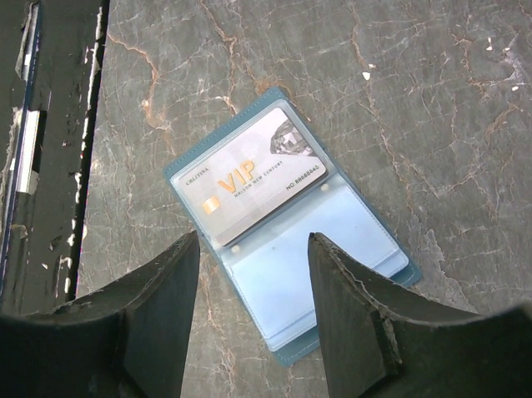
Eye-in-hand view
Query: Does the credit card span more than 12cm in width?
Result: no
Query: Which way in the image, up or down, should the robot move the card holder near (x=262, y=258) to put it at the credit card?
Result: up
